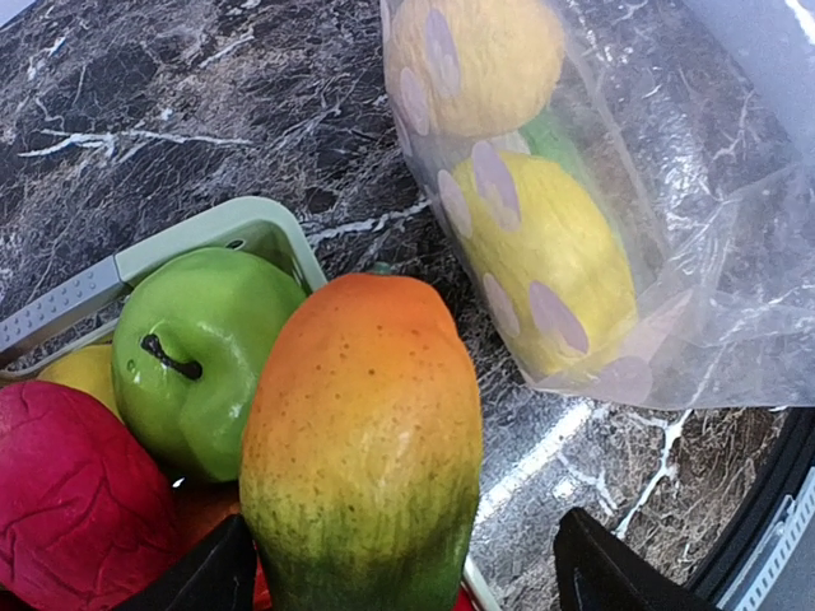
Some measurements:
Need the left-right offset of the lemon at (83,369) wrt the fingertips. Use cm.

Left: 11.0 cm

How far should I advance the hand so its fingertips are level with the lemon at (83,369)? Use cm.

4.0 cm

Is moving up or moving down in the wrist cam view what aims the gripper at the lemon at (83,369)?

Up

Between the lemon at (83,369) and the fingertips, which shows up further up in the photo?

The lemon at (83,369)

